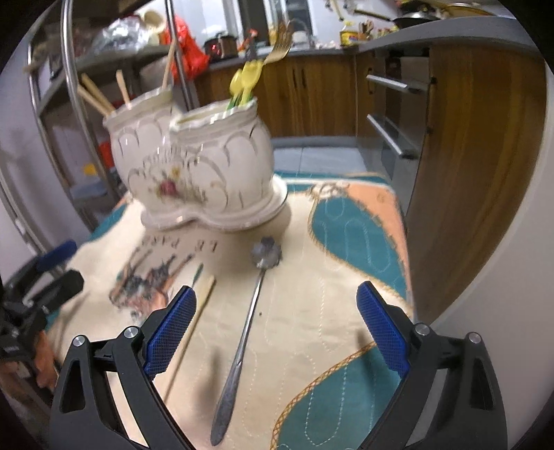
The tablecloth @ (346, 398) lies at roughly 9.2 centimeters from the camera.
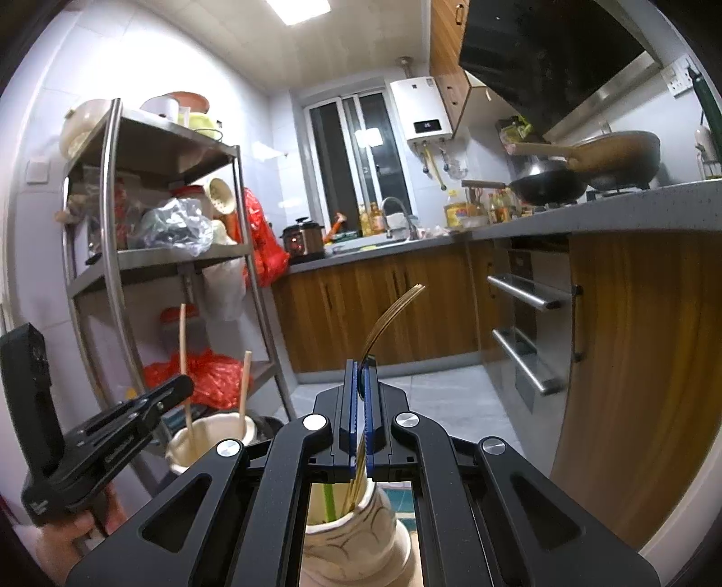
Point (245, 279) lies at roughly 123.6 centimeters from the camera.
